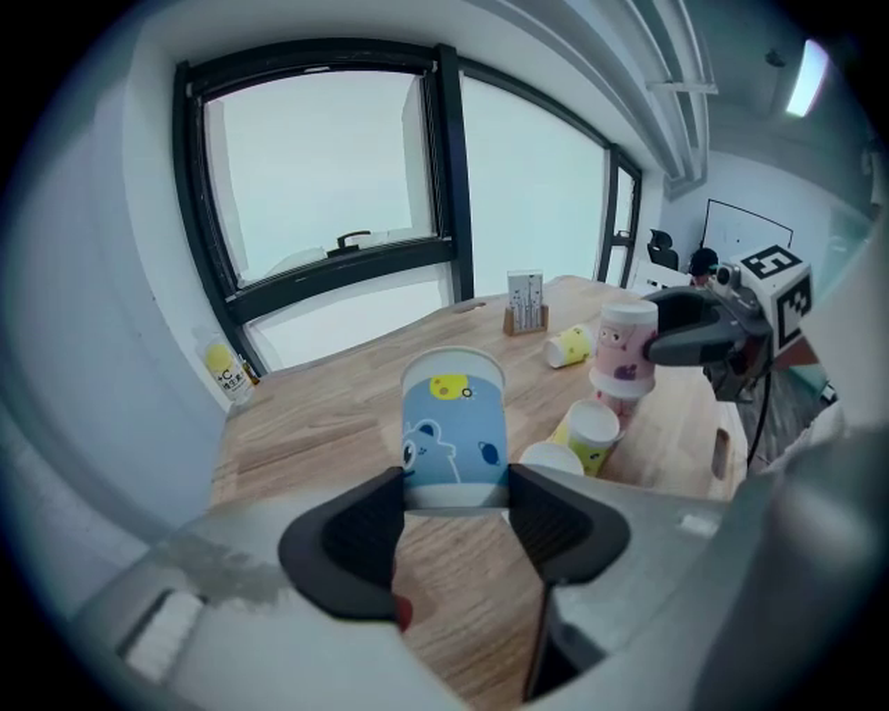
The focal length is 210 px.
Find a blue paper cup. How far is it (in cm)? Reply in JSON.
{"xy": [456, 417], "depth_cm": 9.5}
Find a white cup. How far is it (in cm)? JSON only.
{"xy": [553, 458], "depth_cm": 15.6}
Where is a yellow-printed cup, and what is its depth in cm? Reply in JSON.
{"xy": [595, 435], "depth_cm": 16.6}
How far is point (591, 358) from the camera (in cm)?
38.2
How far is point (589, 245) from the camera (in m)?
1.45
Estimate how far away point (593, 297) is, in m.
0.66
